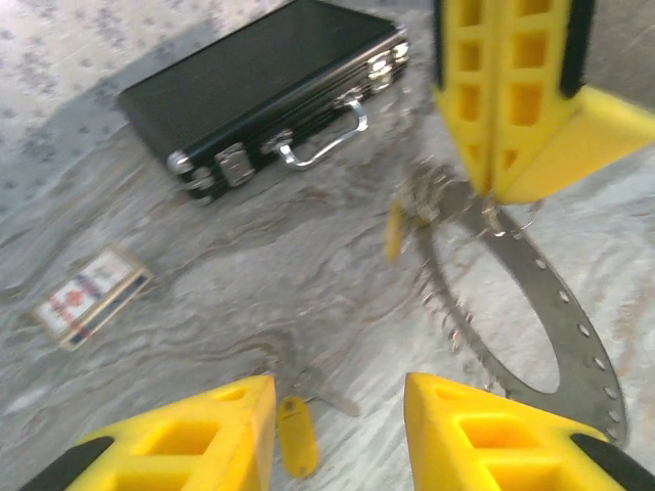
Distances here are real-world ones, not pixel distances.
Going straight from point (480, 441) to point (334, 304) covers 24.1cm.
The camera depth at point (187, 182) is 38.2cm.
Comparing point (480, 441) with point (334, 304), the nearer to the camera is point (480, 441).
